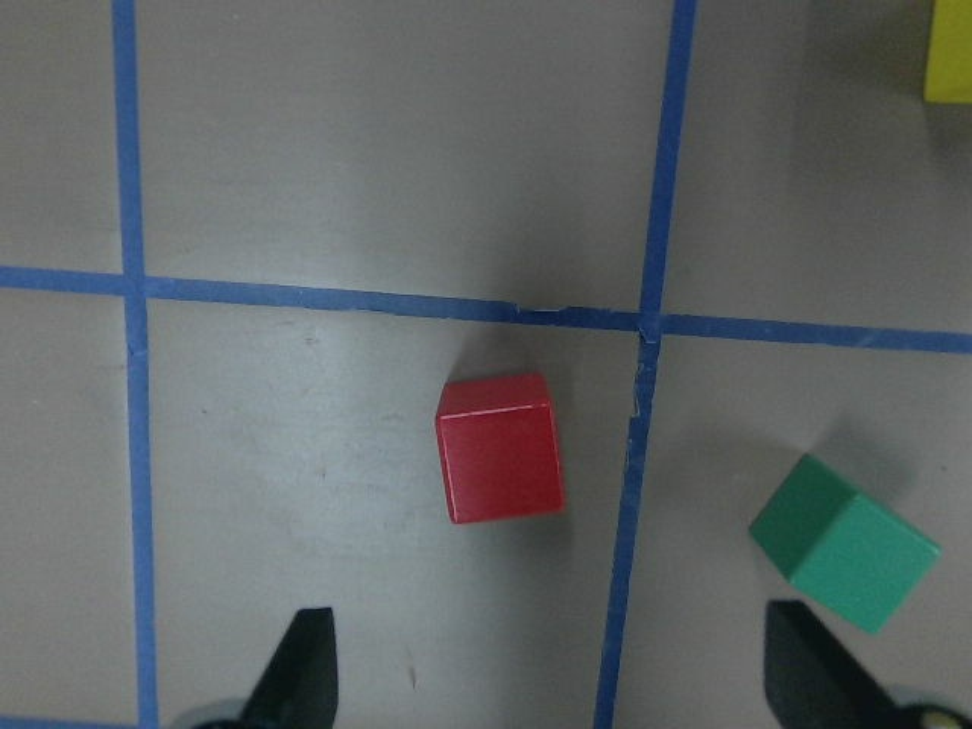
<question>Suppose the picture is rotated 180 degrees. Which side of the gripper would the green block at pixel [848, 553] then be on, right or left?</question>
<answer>left</answer>
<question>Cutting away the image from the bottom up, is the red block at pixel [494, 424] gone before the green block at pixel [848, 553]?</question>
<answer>no</answer>
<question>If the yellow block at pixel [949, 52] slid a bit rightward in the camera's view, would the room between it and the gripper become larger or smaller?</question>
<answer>larger</answer>
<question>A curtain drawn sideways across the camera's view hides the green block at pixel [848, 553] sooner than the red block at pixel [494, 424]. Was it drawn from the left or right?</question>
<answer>right</answer>
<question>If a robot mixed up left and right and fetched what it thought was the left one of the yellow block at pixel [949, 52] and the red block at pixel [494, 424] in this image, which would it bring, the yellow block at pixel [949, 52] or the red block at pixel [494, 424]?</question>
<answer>the yellow block</answer>
